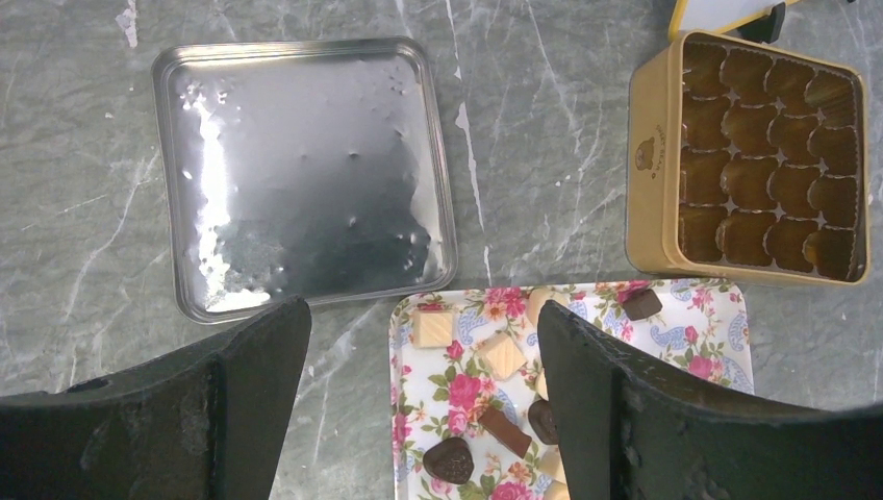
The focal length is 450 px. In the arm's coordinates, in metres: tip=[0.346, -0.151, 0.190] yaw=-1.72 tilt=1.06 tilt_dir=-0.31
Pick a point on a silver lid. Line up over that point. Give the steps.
Silver lid: at (302, 177)
Going straight down, the gripper lands at: (365, 312)
Gap right in the image ≈ -0.047 m
Gap up in the image ≈ 0.092 m
Image right, in the arm's axes = (cos(yaw), sin(yaw)) = (cos(-1.72), sin(-1.72)) = (-0.149, -0.989)
Image up, in the arm's axes = (-sin(yaw), cos(yaw)) = (0.989, -0.149)
Move = gap right × image right + gap up × image up = -0.047 × (-0.149, -0.989) + 0.092 × (0.989, -0.149) = (0.098, 0.033) m
Target = tip + move = (0.346, -0.151) + (0.098, 0.033) = (0.444, -0.118) m
Length of the move = √(0.098² + 0.033²) = 0.103 m
Lined up before moving (within 0.02 m)? 0.103 ≥ 0.02, so no
